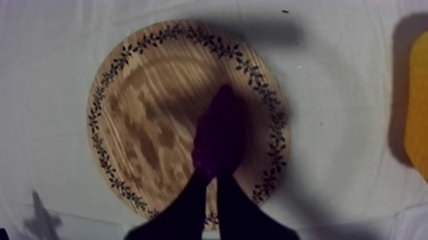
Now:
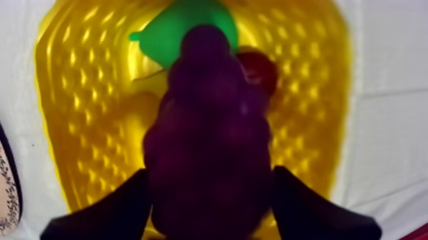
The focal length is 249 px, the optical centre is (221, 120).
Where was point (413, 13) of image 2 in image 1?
out of view
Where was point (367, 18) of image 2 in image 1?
out of view
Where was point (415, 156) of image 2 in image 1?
out of view
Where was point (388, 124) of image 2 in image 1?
out of view
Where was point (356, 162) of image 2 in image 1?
out of view
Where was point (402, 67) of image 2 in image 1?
out of view
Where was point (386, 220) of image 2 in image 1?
out of view
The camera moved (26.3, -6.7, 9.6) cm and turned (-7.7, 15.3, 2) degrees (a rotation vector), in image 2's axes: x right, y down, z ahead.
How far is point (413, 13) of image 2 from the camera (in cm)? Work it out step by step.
Same point in image 1: out of view, so can't triangulate
Depth ≈ 21.8 cm
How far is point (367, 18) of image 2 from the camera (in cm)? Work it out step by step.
Same point in image 1: out of view, so can't triangulate
Depth ≈ 21.8 cm
